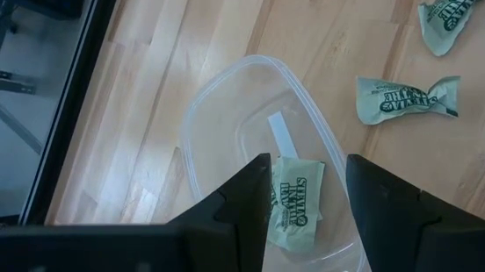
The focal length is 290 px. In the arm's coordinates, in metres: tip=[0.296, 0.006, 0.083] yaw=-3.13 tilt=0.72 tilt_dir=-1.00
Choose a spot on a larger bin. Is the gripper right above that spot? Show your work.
Larger bin: pixel (219, 123)
Spot straight below the gripper: (354, 174)
Gap right in the picture ≈ -0.112 m
Gap up in the picture ≈ 0.045 m
Picture right, in the arm's axes = (cos(yaw), sin(yaw)) = (cos(-3.13), sin(-3.13)) = (-1.000, -0.012)
Picture up, in the arm's axes = (-sin(yaw), cos(yaw)) = (0.012, -1.000)
Move = gap right × picture right + gap up × picture up = -0.112 × (-1.000, -0.012) + 0.045 × (0.012, -1.000) = (0.113, -0.044) m
Target = tip + move = (0.296, 0.006) + (0.113, -0.044) = (0.409, -0.038) m
Length of the move = √(0.113² + (-0.044)²) = 0.121 m
Lined up (within 0.02 m)? 0.121 ≥ 0.02, so no
